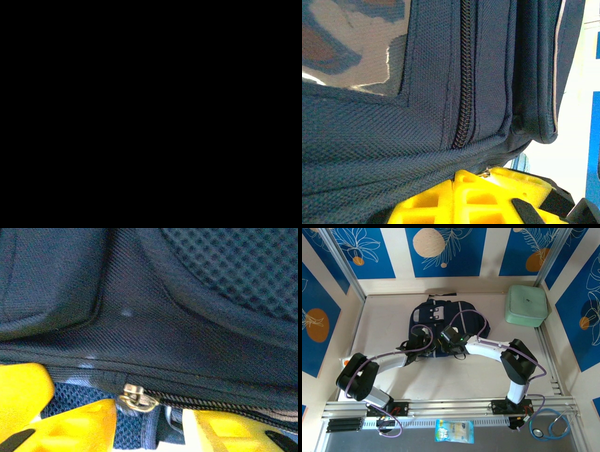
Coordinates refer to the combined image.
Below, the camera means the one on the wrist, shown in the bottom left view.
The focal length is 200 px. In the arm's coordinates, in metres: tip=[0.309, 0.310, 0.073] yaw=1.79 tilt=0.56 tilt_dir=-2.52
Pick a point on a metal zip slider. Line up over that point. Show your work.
Metal zip slider: at (137, 397)
Where the gripper would land: (149, 409)
Error right in the picture ≈ -0.001 m
Error up in the picture ≈ 0.009 m
Picture right, in the arm's axes = (cos(yaw), sin(yaw)) = (cos(1.79), sin(1.79)) = (-0.217, 0.976)
Picture up, in the arm's axes = (-sin(yaw), cos(yaw)) = (-0.976, -0.217)
Move = error right × picture right + error up × picture up = -0.001 × (-0.217, 0.976) + 0.009 × (-0.976, -0.217) = (-0.009, -0.003) m
Goal = tip + move = (0.309, 0.310) + (-0.009, -0.003) = (0.300, 0.307) m
Distance to move = √((-0.009)² + (-0.003)²) = 0.009 m
Lined up already (within 0.02 m)? 0.009 < 0.02, so yes
